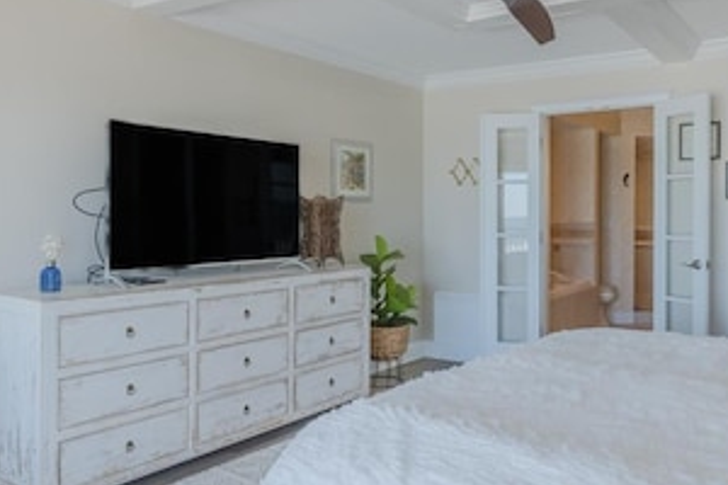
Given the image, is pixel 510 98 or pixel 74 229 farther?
pixel 510 98

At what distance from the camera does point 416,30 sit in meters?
4.30

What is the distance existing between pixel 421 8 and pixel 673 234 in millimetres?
2414

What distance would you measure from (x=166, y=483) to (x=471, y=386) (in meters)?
1.83

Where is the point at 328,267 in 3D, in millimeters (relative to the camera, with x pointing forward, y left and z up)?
(4401, 206, -157)

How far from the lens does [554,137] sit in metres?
5.84

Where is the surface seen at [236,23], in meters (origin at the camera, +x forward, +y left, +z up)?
(4.13, 0.74, 1.32)

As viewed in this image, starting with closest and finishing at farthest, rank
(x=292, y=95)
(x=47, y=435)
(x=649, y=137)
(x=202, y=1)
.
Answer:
(x=47, y=435) < (x=202, y=1) < (x=292, y=95) < (x=649, y=137)

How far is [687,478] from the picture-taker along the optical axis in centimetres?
138

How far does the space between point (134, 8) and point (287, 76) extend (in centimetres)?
118

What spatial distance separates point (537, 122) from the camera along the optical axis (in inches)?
203

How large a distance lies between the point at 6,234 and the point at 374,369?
2896 mm

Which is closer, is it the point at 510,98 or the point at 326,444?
the point at 326,444

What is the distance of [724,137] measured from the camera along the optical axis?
4455 mm

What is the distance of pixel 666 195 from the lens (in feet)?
15.1

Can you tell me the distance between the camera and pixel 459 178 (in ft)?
18.6

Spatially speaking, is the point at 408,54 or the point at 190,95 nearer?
the point at 190,95

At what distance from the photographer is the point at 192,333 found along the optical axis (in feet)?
11.2

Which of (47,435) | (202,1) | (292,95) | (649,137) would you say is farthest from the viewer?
(649,137)

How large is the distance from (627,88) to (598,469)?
4.03m

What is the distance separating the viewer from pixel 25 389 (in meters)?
2.91

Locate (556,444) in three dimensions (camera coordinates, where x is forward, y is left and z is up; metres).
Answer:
(1.58, -0.46, -0.47)

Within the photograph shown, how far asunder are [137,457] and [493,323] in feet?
9.89
